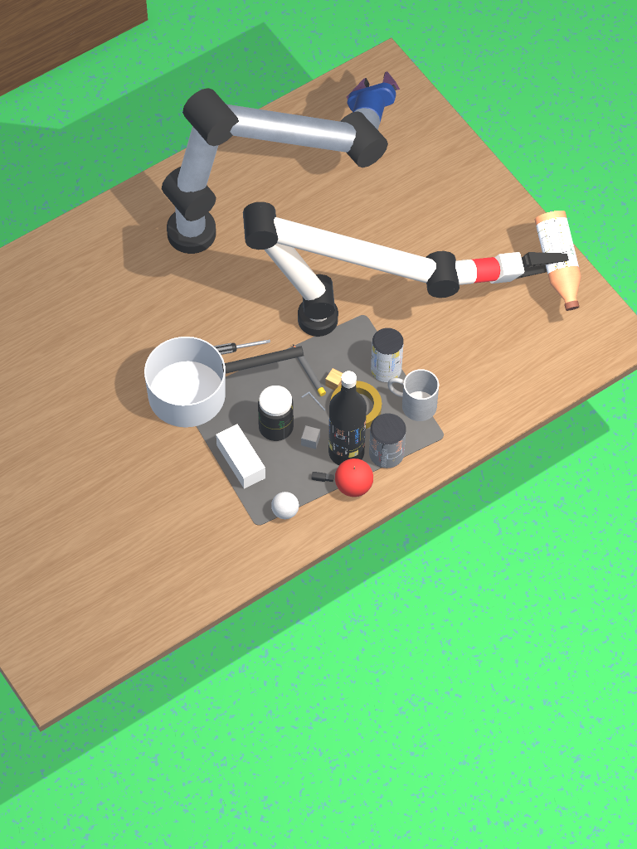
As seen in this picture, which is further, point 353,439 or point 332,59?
point 332,59

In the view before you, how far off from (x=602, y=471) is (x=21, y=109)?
6.277 feet

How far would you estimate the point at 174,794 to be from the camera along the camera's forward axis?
18.377 feet

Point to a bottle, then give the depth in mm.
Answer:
(347, 422), 4845 mm

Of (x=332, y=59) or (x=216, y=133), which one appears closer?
(x=216, y=133)

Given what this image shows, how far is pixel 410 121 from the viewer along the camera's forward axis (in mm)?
5460

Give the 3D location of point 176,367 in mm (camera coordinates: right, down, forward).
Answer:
(-305, -122, 5121)

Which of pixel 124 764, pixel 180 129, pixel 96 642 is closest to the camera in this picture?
pixel 96 642

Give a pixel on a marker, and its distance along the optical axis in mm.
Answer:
(311,375), 5101 mm

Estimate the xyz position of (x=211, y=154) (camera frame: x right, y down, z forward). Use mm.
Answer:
(-227, -570, 5042)

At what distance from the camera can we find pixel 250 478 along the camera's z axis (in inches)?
195.13

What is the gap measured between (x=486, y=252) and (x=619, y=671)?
1.148 metres

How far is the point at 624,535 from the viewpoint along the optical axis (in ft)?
19.521

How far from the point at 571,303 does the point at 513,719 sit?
1.170 m

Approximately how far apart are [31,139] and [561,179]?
4.771 ft

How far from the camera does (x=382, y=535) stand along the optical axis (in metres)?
5.946

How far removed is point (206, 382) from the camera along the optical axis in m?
5.102

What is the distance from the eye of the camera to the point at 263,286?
5.233 metres

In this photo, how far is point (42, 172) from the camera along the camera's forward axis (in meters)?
6.493
